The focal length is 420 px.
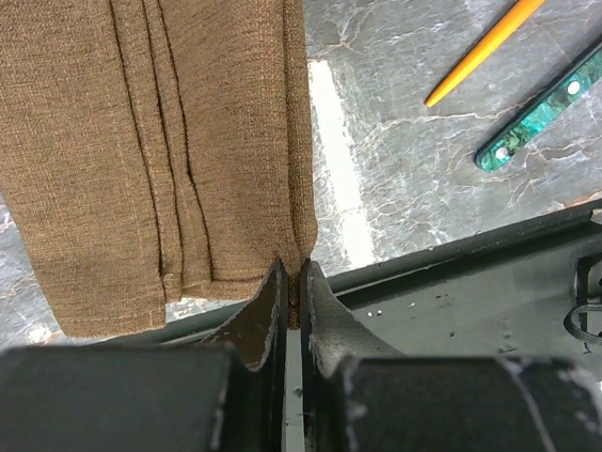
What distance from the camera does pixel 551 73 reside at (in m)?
0.211

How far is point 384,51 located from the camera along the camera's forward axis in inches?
7.69

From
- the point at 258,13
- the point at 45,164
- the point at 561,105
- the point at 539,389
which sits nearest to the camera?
the point at 539,389

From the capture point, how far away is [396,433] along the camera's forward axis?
3.3cm

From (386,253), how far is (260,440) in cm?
18.0

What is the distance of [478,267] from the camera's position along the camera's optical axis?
0.246 metres

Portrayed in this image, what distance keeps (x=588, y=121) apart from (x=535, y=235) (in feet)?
0.228

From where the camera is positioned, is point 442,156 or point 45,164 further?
point 442,156

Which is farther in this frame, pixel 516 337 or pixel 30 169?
pixel 516 337

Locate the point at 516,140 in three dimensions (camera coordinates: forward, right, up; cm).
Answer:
(21.2, 11.0, 4.4)

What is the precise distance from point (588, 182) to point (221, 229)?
8.17 inches

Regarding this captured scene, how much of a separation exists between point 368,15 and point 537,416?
193 mm

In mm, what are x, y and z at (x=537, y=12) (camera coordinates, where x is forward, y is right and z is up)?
(199, 114, 103)

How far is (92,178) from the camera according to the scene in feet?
0.596

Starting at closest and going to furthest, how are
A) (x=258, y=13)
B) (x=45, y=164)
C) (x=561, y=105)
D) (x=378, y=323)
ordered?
(x=258, y=13)
(x=45, y=164)
(x=561, y=105)
(x=378, y=323)

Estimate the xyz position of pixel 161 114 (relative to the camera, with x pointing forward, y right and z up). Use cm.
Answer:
(18.4, -6.2, 4.9)

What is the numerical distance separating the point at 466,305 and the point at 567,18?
0.528 ft

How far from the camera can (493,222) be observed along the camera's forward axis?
23.6cm

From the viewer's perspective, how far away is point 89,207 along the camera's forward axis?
18.5cm

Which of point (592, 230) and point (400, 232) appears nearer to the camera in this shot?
point (400, 232)

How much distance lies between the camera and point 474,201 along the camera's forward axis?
9.05 inches

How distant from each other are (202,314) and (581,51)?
0.241 meters

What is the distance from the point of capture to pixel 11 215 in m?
0.187
